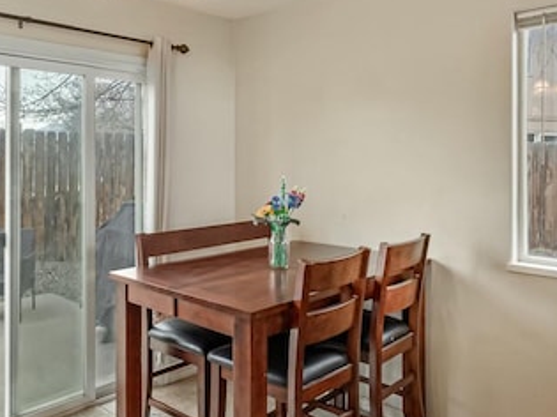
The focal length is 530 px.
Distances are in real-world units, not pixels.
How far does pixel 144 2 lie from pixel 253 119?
1.07m

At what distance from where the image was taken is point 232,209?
3.85 m

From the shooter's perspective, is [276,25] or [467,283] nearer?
[467,283]

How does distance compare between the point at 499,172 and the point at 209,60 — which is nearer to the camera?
the point at 499,172

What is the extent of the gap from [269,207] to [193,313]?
0.73 meters

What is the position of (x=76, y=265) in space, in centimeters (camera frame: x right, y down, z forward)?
(-118, 33, 302)

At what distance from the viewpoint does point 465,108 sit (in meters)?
2.72

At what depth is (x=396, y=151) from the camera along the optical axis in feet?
9.78

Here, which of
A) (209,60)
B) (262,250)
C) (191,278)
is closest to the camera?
(191,278)

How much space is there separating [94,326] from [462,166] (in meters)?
2.25

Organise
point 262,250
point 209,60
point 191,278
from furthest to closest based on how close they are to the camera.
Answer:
point 209,60
point 262,250
point 191,278

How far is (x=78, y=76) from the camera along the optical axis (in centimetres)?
293

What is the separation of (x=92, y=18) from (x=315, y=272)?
2046 millimetres

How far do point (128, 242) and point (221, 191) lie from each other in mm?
793

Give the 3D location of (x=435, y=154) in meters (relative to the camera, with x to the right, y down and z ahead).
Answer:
(0.82, -0.29, 2.84)

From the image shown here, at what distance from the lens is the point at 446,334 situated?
287cm

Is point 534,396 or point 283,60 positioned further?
point 283,60

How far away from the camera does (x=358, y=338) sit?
7.47 feet

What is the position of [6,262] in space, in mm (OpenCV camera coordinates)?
(-1446, 282, 2718)

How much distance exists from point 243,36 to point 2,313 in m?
2.36

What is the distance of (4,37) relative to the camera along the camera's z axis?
101 inches

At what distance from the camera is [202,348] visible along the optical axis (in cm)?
232

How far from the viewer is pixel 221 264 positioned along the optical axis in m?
2.67
